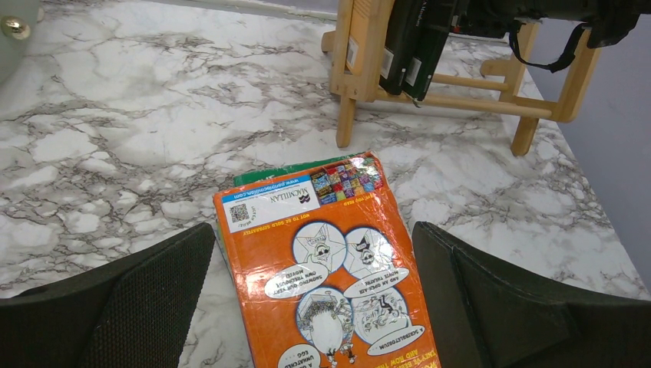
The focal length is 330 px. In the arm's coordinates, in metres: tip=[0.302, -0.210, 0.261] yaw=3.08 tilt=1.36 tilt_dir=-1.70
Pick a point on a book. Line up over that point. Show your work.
Book: at (319, 251)
Where the gripper would land: (275, 274)
Offset right in the picture ≈ 0.029 m
Offset up in the picture ≈ 0.017 m
Picture right, in the arm's axes = (cos(yaw), sin(yaw)) = (cos(3.08), sin(3.08)) = (-0.998, 0.062)
Picture up, in the arm's axes = (-sin(yaw), cos(yaw)) = (-0.062, -0.998)
Move = offset right × picture right + offset up × picture up = 0.029 × (-0.998, 0.062) + 0.017 × (-0.062, -0.998) = (-0.030, -0.015) m
New position = tip + move = (0.302, -0.210) + (-0.030, -0.015) = (0.272, -0.225) m
Distance to move = √((-0.030)² + (-0.015)²) = 0.034 m
Already lined up (within 0.02 m)? 0.034 ≥ 0.02, so no
